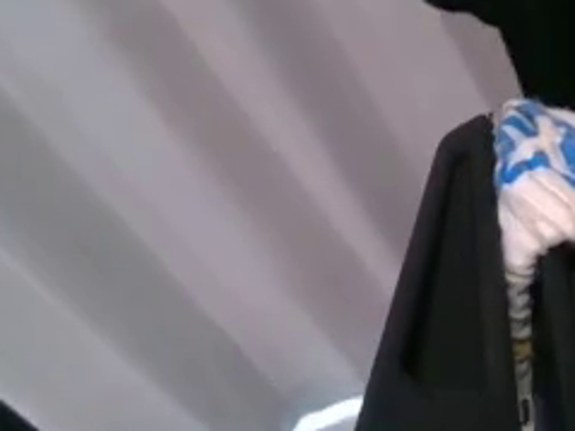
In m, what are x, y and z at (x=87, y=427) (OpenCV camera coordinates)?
(-0.282, 0.306, 1.228)

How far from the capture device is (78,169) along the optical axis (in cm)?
97.6

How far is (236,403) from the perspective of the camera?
1.257 meters

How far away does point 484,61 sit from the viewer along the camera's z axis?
101.7 centimetres

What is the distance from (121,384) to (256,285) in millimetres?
234

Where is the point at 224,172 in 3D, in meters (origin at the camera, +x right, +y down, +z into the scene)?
(-0.075, -0.056, 1.023)

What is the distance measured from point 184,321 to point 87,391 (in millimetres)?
166

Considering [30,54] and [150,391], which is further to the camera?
[150,391]

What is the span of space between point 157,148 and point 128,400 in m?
0.417

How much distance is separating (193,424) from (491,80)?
0.684 meters

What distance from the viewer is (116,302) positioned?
3.604 ft

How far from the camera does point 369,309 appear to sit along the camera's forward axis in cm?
122.3

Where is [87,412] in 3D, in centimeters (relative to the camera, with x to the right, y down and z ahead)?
(-27.7, 28.1, 120.8)

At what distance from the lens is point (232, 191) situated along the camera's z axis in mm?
1043

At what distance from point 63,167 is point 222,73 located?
0.215 meters

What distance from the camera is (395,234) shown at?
3.753ft

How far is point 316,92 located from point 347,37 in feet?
0.265

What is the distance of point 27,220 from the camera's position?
996 millimetres

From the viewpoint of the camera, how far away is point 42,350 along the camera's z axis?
3.678 ft
